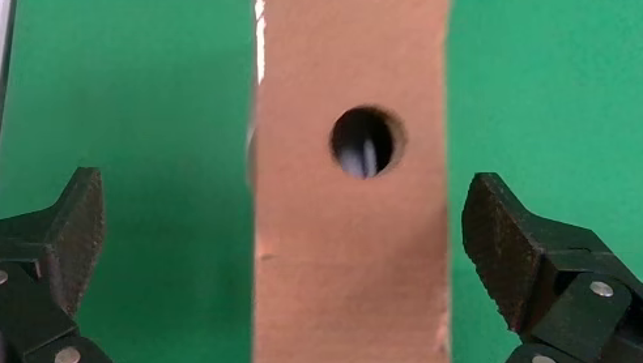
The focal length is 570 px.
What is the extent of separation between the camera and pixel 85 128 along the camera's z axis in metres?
0.374

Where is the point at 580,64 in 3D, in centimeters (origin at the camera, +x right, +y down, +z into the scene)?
(17.2, -7.9, 40.1)

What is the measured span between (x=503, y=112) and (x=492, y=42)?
0.050 metres

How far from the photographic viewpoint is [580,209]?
390mm

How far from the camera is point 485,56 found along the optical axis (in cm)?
40.2

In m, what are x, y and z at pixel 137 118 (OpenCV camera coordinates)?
(-0.125, -0.043, 0.376)

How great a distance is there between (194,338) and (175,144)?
128mm

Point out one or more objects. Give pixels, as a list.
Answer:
- cardboard box (352, 124)

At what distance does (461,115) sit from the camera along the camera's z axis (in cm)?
39.8

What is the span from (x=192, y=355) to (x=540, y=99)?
0.285m

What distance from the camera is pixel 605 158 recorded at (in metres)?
0.394

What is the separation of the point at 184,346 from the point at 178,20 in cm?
21.9

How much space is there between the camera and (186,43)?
14.91 inches

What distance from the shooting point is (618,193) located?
39.2 cm

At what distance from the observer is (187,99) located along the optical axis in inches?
14.85
